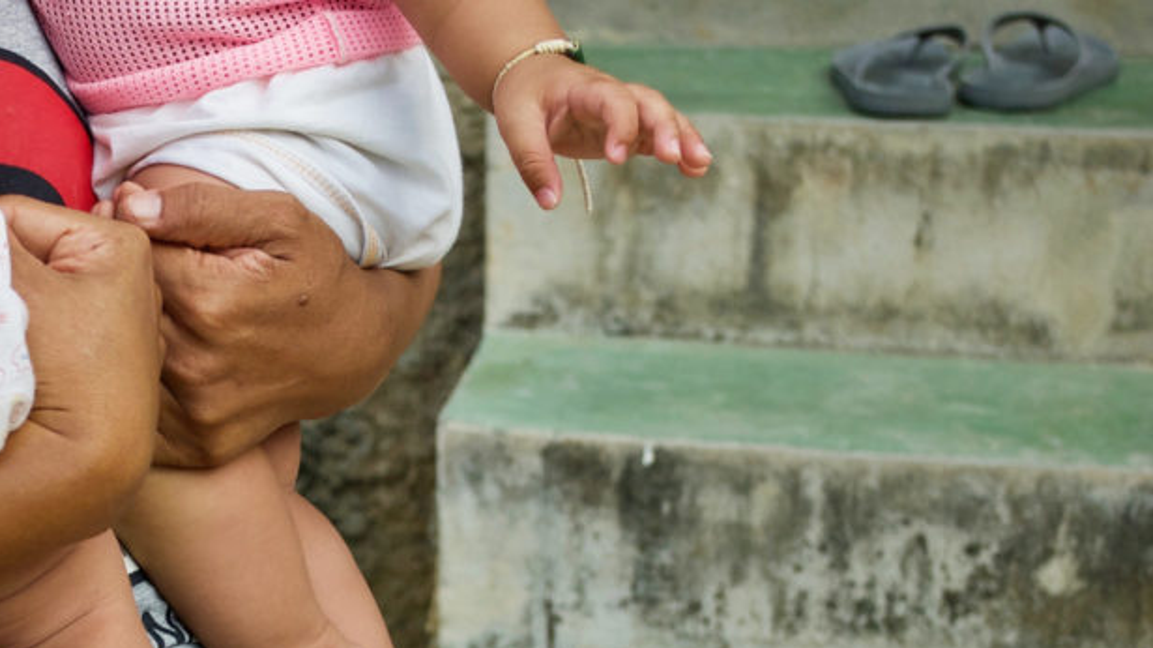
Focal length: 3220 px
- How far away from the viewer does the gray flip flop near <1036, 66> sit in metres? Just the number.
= 2.54
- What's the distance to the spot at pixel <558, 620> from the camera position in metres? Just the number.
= 2.36
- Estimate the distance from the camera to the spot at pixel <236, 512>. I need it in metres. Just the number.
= 1.26
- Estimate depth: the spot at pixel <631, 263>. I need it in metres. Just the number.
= 2.50
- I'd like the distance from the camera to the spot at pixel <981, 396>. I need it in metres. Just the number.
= 2.38
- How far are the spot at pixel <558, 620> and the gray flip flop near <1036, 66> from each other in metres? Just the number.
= 0.61
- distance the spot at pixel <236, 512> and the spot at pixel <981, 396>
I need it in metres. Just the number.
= 1.26
